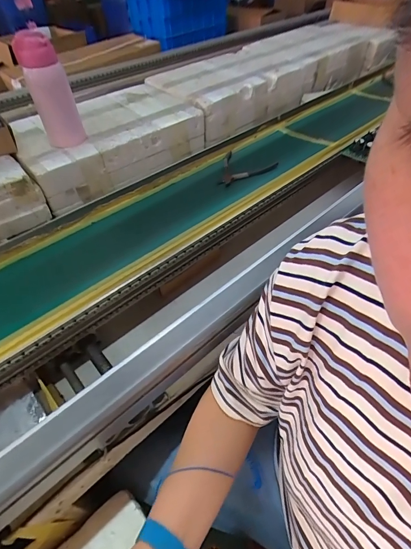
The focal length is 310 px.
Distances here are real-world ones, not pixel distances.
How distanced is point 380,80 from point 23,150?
1.116 meters

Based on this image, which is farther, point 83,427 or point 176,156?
point 176,156

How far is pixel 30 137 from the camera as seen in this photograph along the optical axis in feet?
2.302

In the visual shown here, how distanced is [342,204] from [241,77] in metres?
0.610

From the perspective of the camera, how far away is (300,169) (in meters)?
0.682

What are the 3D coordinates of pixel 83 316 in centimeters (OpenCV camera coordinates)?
(-18.0, 6.2, 46.4)

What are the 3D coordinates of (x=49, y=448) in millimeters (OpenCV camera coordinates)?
(-165, 185, 337)

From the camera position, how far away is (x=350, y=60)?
3.979ft

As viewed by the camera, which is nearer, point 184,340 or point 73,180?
point 184,340

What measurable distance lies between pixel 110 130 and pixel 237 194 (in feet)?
1.156

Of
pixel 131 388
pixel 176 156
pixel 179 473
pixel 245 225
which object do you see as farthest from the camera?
pixel 176 156

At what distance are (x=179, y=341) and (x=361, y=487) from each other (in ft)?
0.812

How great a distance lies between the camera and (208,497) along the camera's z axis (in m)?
0.335

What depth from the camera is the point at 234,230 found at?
0.614 metres

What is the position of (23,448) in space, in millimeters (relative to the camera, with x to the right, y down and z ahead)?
(-194, 186, 338)

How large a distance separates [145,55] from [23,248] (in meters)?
1.367

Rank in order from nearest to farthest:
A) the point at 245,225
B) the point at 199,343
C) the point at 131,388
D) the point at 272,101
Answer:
the point at 131,388 < the point at 199,343 < the point at 245,225 < the point at 272,101

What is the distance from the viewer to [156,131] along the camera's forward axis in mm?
750

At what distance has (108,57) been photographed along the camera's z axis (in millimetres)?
1356

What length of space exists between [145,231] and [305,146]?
1.502 ft

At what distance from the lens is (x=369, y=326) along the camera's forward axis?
0.221 meters

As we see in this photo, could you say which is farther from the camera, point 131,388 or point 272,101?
point 272,101

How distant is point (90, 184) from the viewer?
0.709 metres
